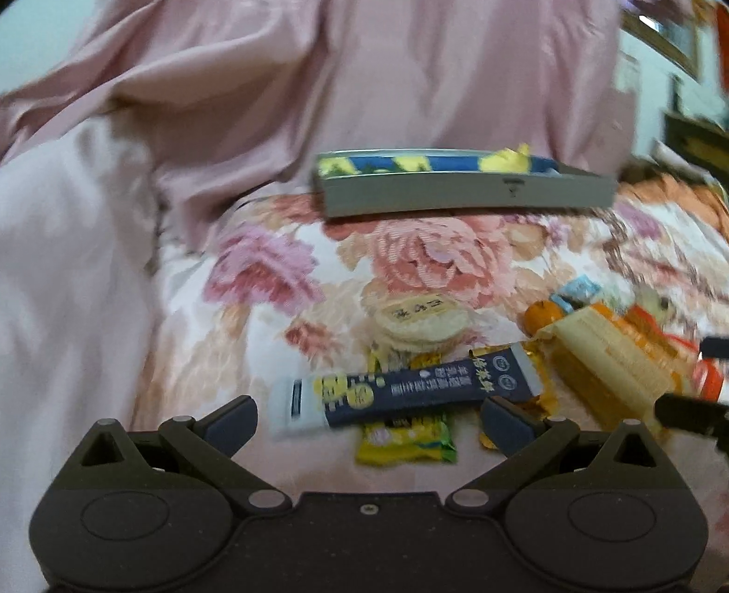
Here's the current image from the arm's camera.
(1) From the camera's point of view, is the round rice cake at pixel (419, 320) or the dark blue stick pack at pixel (407, 390) farther away?
Solution: The round rice cake, it's more distant.
(2) depth of the yellow-green packet at pixel (403, 441)
[cm]
Solution: That's 18.7 cm.
(3) How much is the distance from the yellow-green packet at pixel (403, 441) to the dark blue stick pack at pixel (407, 390), in cm?
Solution: Around 3.1 cm, point to point.
(4) What's the z-distance of the surface at (238, 298) from the camera, in cm?
Solution: It's roughly 28.4 cm from the lens.
(5) What's the additional depth of the surface at (573, 127) compared with the surface at (423, 460), in cm?
Solution: About 43.1 cm.
(6) For this photo, is the surface at (450, 128) or the surface at (158, 277) closer to the camera?
Solution: the surface at (158, 277)
